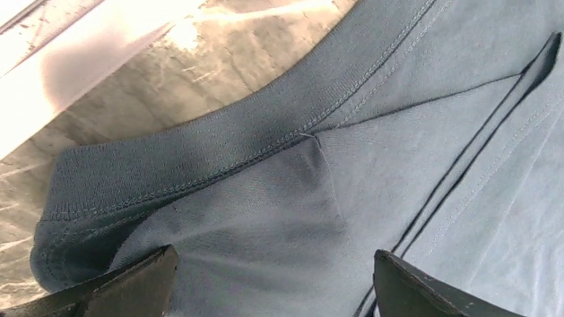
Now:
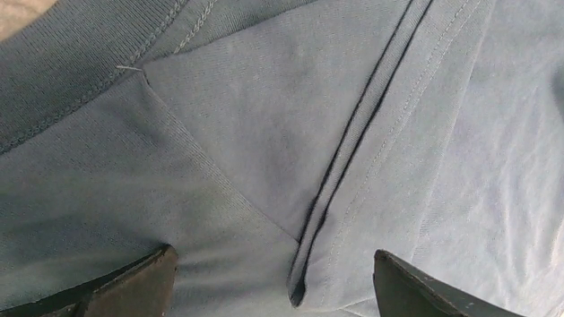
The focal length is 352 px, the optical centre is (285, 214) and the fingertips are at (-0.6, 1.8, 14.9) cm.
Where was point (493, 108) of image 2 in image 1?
[540, 190]
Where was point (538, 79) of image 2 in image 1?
out of view
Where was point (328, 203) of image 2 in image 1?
[405, 251]
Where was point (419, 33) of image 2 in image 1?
[500, 129]
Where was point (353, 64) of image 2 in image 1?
[450, 147]
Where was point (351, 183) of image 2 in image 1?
[426, 237]
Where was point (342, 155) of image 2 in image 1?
[424, 214]
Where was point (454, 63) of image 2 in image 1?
[521, 154]
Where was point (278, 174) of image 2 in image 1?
[376, 222]
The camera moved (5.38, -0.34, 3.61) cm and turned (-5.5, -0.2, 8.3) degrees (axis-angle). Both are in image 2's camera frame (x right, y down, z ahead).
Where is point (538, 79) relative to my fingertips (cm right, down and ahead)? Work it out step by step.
In image 1: out of view, so can't triangulate
Depth ≈ 21.1 cm
Right of the camera ≈ 15.4 cm
Down from the camera ≈ -8.2 cm
Offset = (right, down, depth) - fingertips = (15.4, -8.2, 21.1) - (-0.6, 1.8, 14.9) = (16.0, -10.0, 6.2) cm
Would the fingertips close on that exact spot? no
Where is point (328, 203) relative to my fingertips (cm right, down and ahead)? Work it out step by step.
In image 1: (405, 251)
Lens distortion: small
Without the rotation = (405, 251) rotated by (5.5, 0.2, -8.3) degrees = (408, 199)
Parallax in x = 408 - 328 = 80 px
Pixels from centre = 408 - 285 = 123 px
Depth = (focal length * move right - pixels from centre * move ahead) / parallax = (352 * 5.38 - 123 * 3.61) / 80 = (1893.76 - 444.03) / 80 = 1449.73 / 80 = 18.1 cm
Right of the camera = (x - centre x) * depth / focal length = (328 - 285) * 18.1 / 352 = 2.2 cm
Down from the camera = (y - centre y) * depth / focal length = (203 - 214) * 18.1 / 352 = -0.6 cm
Offset = (right, down, depth) - fingertips = (2.2, -0.6, 18.1) - (-0.6, 1.8, 14.9) = (2.8, -2.4, 3.2) cm
Would the fingertips close on that exact spot? no
